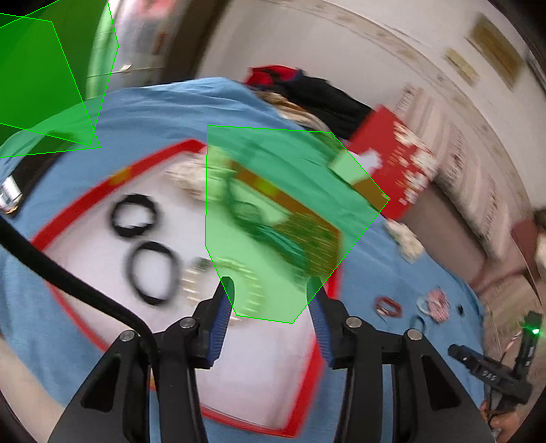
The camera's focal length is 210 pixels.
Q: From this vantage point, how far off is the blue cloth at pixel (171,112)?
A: Roughly 339 millimetres.
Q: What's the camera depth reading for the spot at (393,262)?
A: Close to 368 millimetres.
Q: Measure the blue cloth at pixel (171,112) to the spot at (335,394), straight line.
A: I'd say 515 millimetres.
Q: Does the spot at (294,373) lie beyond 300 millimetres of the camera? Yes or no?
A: No.
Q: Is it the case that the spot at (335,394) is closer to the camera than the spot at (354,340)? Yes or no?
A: No.
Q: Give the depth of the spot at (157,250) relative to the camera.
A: 171 millimetres or so.
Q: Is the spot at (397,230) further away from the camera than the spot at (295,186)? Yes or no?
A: Yes.
